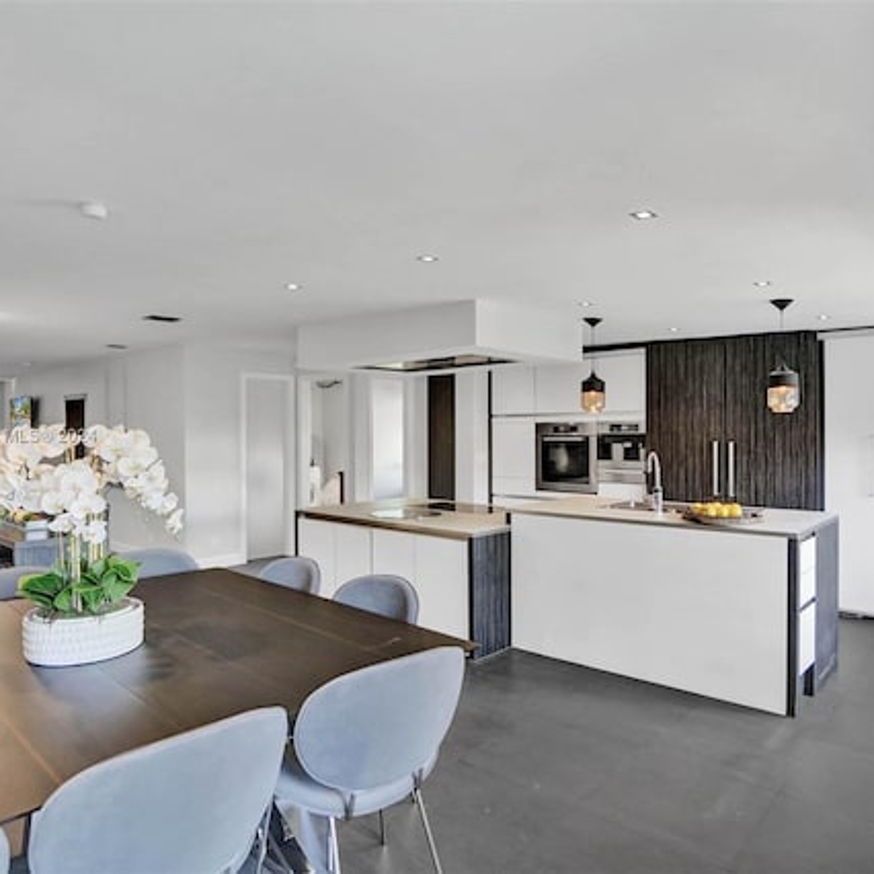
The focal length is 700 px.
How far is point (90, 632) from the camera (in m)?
1.92
